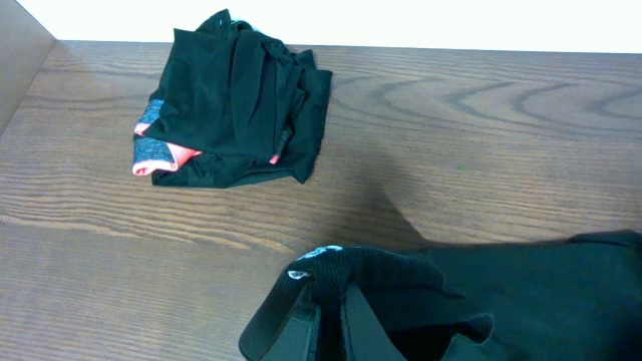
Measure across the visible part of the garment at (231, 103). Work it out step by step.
True size ≈ 22.5 cm
Opposite edges: (155, 92), (324, 117)
Size in the image = √((324 − 155)² + (117 − 92)²) = 171 px
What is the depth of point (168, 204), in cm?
46.0
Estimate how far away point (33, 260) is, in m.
0.442
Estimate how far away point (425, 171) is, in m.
0.447
